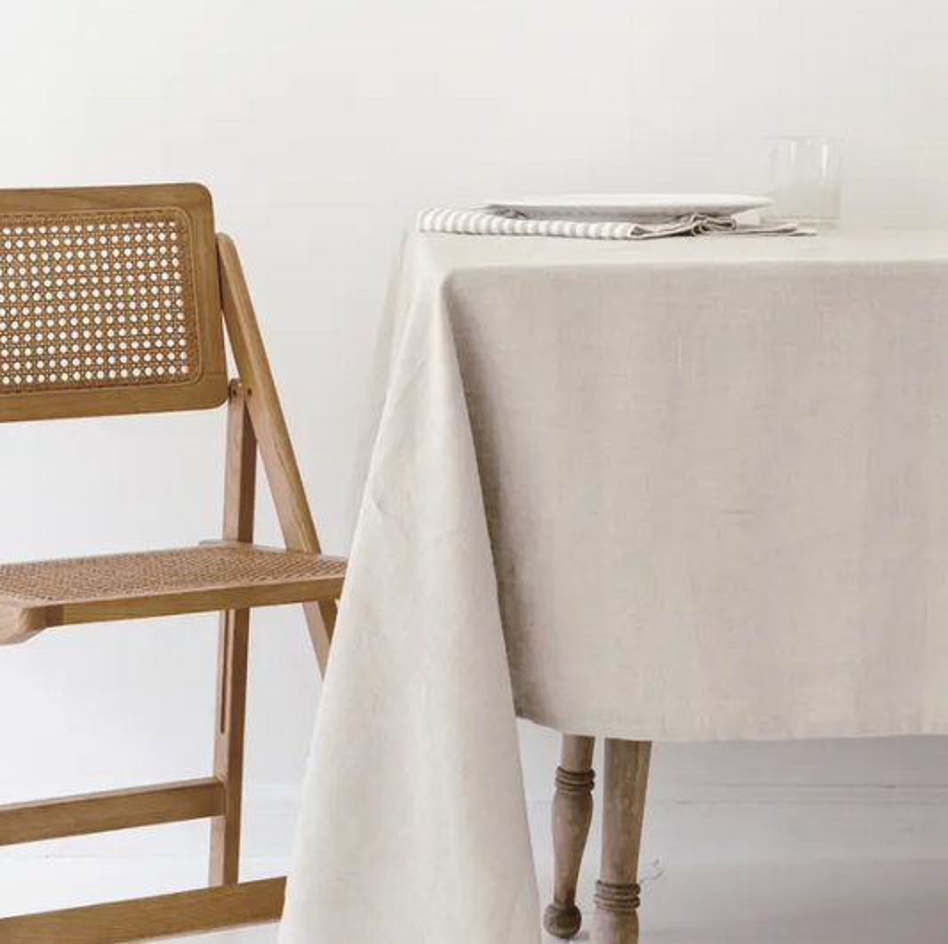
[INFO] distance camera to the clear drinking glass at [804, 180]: 2.54m
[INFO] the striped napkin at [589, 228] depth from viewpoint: 2.22m
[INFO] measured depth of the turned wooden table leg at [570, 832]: 2.51m
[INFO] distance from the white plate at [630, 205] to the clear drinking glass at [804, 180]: 0.33m
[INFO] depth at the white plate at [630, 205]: 2.28m
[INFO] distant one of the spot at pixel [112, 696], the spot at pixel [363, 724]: the spot at pixel [112, 696]
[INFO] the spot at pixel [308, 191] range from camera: 2.71m
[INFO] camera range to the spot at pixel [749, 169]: 2.73m
